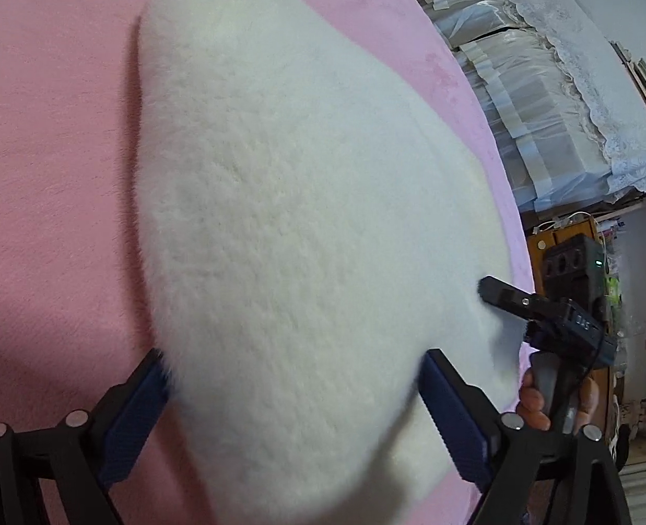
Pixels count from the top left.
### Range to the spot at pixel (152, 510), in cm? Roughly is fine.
9 centimetres.

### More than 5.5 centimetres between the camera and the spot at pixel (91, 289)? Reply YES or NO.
YES.

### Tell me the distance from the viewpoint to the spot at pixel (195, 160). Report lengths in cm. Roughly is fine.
10 centimetres.

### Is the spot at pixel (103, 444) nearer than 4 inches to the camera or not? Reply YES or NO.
YES.

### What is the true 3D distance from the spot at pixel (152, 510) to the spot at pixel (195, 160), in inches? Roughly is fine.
6 inches.

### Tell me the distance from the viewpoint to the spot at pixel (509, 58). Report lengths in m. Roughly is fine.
0.87 metres.

